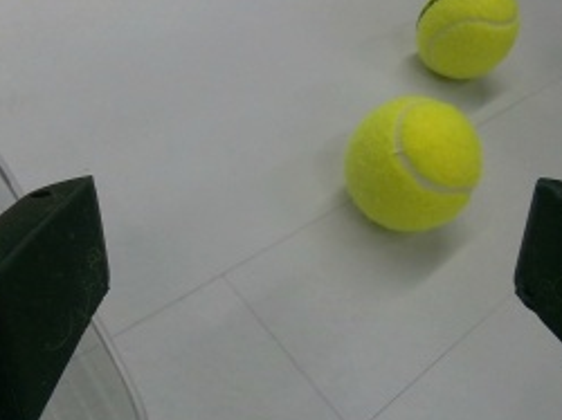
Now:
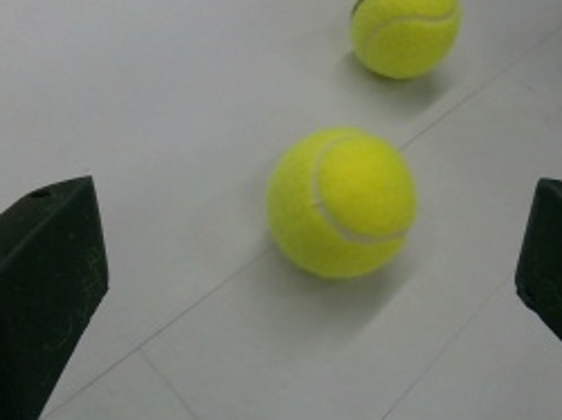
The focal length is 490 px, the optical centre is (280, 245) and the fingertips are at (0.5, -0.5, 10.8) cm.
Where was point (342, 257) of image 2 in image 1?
[416, 203]
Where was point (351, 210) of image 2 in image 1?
[429, 159]
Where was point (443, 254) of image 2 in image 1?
[497, 228]
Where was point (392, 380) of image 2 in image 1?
[450, 325]
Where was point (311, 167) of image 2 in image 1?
[394, 122]
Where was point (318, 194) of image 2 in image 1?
[399, 144]
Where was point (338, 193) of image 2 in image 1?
[418, 144]
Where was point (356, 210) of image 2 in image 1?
[433, 159]
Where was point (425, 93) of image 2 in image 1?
[481, 94]
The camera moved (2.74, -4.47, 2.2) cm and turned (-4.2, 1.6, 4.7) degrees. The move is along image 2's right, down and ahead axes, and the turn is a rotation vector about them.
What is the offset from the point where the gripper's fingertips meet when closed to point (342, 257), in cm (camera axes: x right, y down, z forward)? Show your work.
Same point in image 1: (416, 203)
Lens distortion: small
Corrected for the turn = (416, 203) rotated by (4.2, -1.6, -4.7) degrees = (397, 156)
Shift in y = 156 - 257 = -101 px
Pixels from centre = 156 - 245 = -89 px
Depth = (focal length * move down - pixels from centre * move ahead) / shift = (490 * (-4.47) - (-89) * 2.2) / (-101) = (-2190.3 - (-195.8)) / (-101) = -1994.5 / (-101) = 19.7 cm
Right of the camera = (x - centre x) * depth / focal length = (342 - 280) * 19.7 / 490 = 2.5 cm
Down from the camera = (y - centre y) * depth / focal length = (257 - 245) * 19.7 / 490 = 0.5 cm
From the fingertips = (right, down, depth) - fingertips = (2.5, 0.5, 19.7) - (0.5, -0.5, 10.8) = (2.0, 1.0, 8.9) cm
Between the fingers? no
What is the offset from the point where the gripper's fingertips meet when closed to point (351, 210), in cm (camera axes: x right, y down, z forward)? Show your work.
Same point in image 1: (429, 159)
Lens distortion: small
Corrected for the turn = (429, 159) rotated by (4.2, -1.6, -4.7) degrees = (407, 111)
Shift in y = 111 - 210 = -99 px
Pixels from centre = 111 - 245 = -134 px
Depth = (focal length * move down - pixels from centre * move ahead) / shift = (490 * (-4.47) - (-134) * 2.2) / (-99) = (-2190.3 - (-294.8)) / (-99) = -1895.5 / (-99) = 19.1 cm
Right of the camera = (x - centre x) * depth / focal length = (351 - 280) * 19.1 / 490 = 2.8 cm
Down from the camera = (y - centre y) * depth / focal length = (210 - 245) * 19.1 / 490 = -1.4 cm
From the fingertips = (right, down, depth) - fingertips = (2.8, -1.4, 19.1) - (0.5, -0.5, 10.8) = (2.3, -0.9, 8.3) cm
Between the fingers? no
